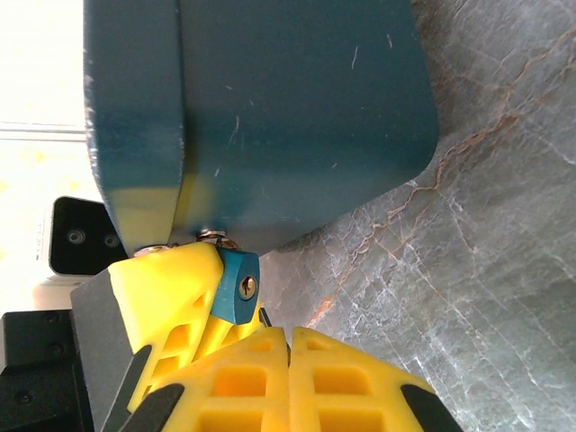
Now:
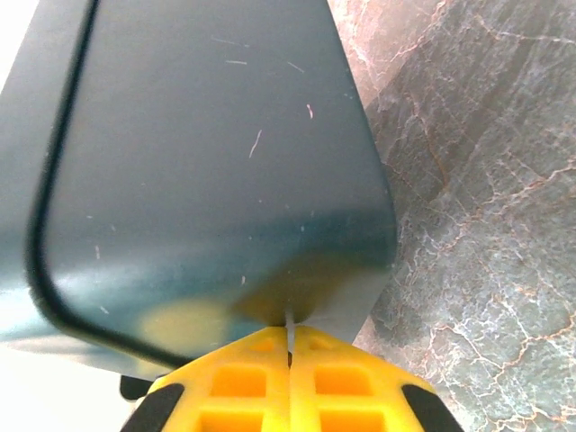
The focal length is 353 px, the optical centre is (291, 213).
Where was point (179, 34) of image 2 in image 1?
out of view
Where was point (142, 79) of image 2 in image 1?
out of view
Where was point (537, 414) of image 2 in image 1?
[375, 228]
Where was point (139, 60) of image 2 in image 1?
out of view
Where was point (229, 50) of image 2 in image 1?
out of view
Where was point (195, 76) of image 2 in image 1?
out of view
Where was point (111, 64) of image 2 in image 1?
out of view
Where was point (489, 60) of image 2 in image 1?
out of view
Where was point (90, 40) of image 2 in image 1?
out of view
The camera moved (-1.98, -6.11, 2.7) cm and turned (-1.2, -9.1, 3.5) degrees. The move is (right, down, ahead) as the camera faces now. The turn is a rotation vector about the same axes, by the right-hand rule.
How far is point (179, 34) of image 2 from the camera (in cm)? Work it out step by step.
Match in image 1: out of view, so can't triangulate
Depth by eye ≈ 8.3 cm
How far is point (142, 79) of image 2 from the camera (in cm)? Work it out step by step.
Match in image 1: out of view, so can't triangulate
Depth by eye ≈ 7.7 cm
